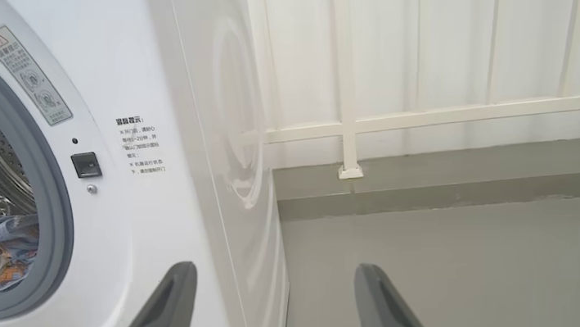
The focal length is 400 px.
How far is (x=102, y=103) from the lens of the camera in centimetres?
30.7

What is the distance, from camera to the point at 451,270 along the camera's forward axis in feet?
2.813

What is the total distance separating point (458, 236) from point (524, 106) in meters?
0.447

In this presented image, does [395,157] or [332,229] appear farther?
[395,157]

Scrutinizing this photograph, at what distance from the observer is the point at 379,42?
1181 mm

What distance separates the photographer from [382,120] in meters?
1.214

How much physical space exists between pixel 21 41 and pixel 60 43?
48 mm

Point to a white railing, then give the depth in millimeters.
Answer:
[483, 111], 1194 millimeters

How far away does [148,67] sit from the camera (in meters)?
0.297

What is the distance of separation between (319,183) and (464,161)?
1.411 feet

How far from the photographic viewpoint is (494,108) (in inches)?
46.85

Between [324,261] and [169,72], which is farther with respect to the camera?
[324,261]

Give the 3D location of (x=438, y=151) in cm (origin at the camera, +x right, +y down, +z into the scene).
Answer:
(46.2, -3.2, 132.2)

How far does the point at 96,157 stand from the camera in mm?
343

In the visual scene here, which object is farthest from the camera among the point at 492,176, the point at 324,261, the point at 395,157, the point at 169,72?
the point at 395,157

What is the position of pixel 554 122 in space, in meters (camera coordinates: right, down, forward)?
(0.781, -0.115, 1.278)

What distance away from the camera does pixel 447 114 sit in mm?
1198

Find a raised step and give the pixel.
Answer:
(518, 168)

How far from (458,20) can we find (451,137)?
327mm
